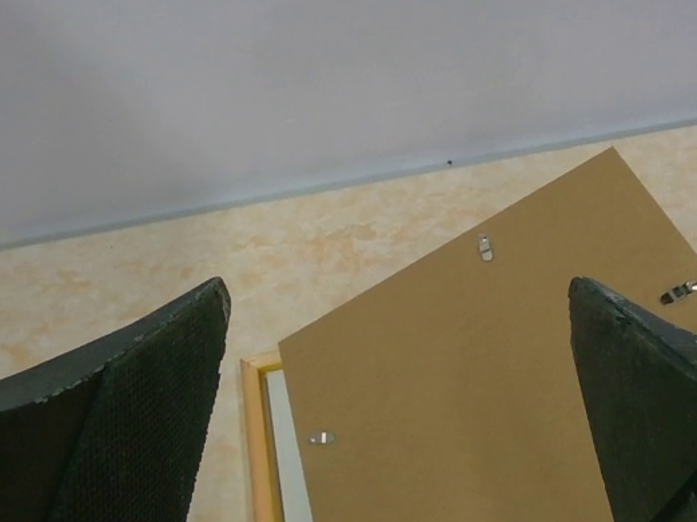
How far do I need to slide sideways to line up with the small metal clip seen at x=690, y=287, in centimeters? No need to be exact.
right: 17
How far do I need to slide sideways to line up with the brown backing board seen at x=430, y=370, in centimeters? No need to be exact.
right: 2
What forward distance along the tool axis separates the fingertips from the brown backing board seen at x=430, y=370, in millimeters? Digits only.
93
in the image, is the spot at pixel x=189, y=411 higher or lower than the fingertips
lower
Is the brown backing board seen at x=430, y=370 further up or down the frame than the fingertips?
down
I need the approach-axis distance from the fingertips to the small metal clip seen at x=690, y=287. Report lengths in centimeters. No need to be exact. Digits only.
11
